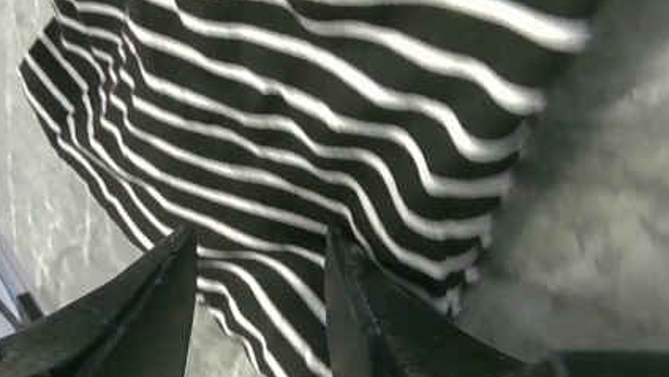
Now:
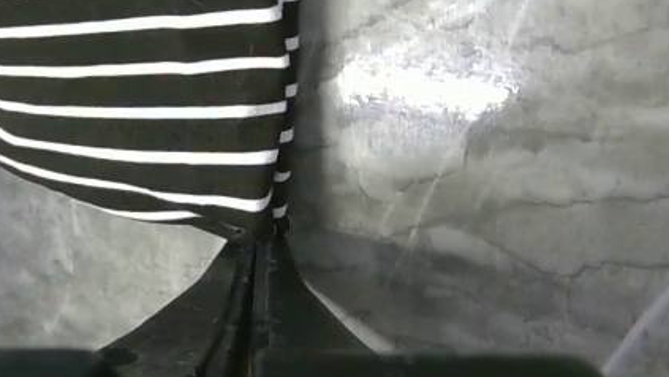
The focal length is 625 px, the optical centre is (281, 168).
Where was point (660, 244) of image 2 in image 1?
out of view
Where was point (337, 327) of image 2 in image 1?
on the gripper
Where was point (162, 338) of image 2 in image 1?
on the gripper
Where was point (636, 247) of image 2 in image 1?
out of view
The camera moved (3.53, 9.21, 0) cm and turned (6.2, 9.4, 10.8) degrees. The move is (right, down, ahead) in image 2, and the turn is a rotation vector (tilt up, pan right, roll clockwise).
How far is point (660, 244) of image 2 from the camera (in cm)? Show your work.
Same point in image 1: out of view, so can't triangulate
Estimated depth: about 9.4 cm
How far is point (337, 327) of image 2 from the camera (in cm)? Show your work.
Same point in image 1: it moves with the camera, so can't triangulate
Estimated depth: about 8.8 cm
